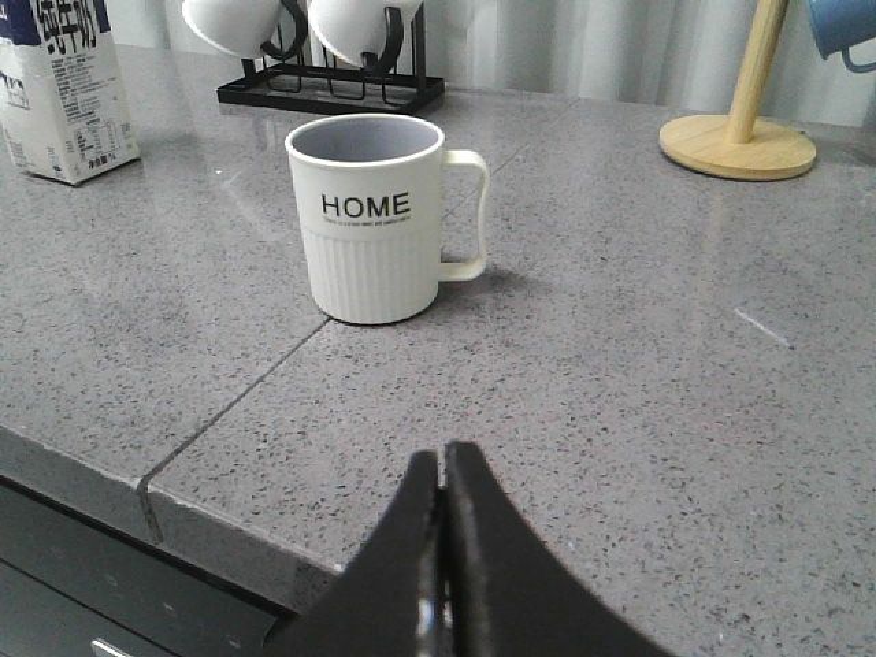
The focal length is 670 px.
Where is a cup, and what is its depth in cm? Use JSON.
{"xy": [366, 170], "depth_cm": 32.3}
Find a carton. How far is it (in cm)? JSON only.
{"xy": [65, 117], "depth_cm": 52.1}
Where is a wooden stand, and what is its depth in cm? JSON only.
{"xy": [743, 147], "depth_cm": 57.6}
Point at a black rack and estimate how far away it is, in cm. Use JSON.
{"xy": [296, 85], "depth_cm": 77.5}
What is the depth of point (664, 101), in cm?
76.8
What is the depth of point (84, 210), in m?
0.51
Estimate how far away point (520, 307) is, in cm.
39.5
